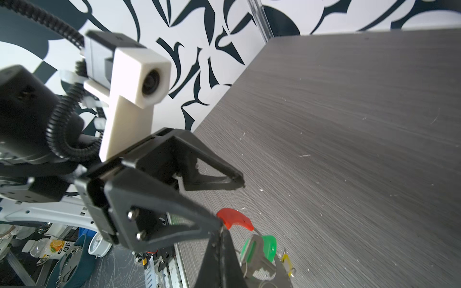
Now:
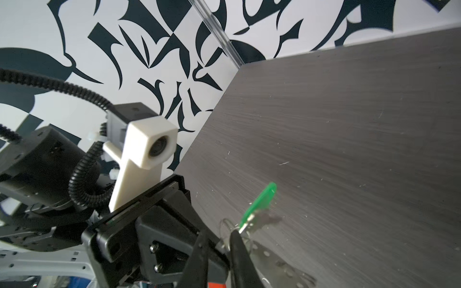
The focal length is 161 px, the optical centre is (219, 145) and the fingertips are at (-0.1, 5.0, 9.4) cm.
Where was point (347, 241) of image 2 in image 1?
[363, 249]
